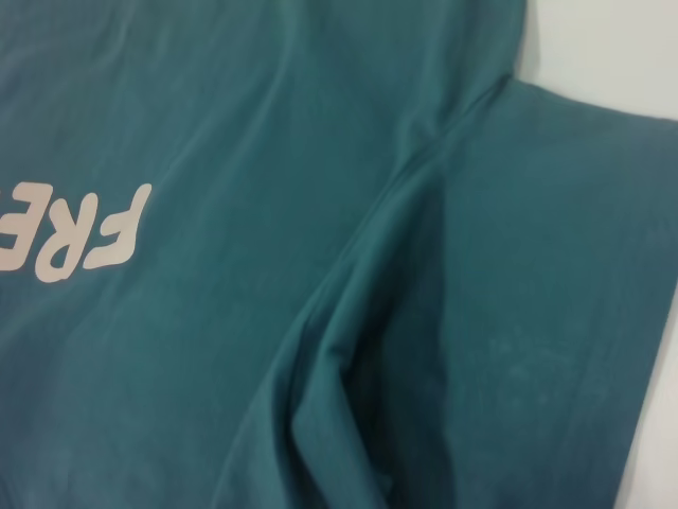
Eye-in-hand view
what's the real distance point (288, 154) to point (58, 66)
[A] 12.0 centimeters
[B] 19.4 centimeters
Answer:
[B]
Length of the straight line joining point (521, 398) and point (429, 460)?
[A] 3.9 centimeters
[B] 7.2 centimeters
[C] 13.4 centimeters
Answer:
[A]
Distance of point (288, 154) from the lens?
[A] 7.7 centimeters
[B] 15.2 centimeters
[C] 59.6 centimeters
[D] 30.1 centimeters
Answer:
[D]
